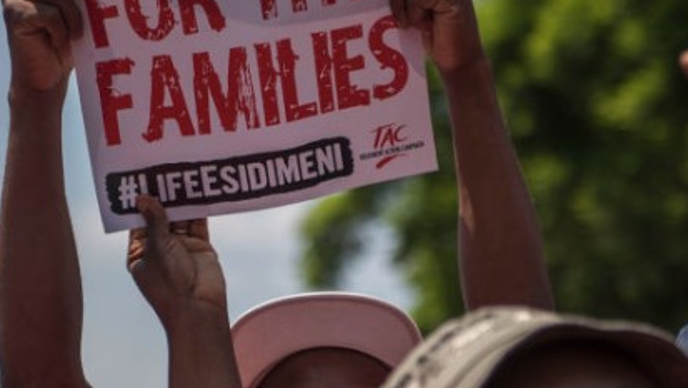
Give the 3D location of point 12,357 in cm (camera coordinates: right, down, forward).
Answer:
(-57, 28, 301)

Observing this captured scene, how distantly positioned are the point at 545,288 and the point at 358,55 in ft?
1.84

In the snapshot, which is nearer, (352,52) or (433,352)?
(433,352)

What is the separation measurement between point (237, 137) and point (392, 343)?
60cm

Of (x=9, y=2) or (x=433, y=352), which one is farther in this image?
(x=9, y=2)

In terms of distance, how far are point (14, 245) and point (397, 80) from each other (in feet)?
2.47

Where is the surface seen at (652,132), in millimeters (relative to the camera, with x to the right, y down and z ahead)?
(2594, -517, 15139)

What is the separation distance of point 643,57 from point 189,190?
12.7 m

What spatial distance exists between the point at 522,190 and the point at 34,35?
0.90 m

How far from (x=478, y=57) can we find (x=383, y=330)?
26.1 inches

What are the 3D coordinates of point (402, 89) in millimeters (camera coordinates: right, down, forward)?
(105, -190, 3245)

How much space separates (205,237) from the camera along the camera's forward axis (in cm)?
319

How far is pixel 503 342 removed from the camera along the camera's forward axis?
2271 millimetres

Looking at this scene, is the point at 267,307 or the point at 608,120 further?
the point at 608,120

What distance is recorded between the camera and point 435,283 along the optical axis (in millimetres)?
19211

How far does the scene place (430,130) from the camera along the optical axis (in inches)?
128

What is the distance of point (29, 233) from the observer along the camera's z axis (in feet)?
10.0

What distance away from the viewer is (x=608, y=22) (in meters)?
16.7

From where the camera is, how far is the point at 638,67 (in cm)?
1607

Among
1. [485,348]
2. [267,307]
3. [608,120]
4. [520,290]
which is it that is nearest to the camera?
[485,348]

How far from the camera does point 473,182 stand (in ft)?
10.3

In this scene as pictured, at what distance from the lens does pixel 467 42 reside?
3.15 metres

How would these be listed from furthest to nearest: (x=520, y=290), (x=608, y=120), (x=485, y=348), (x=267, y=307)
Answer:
(x=608, y=120) > (x=267, y=307) > (x=520, y=290) > (x=485, y=348)
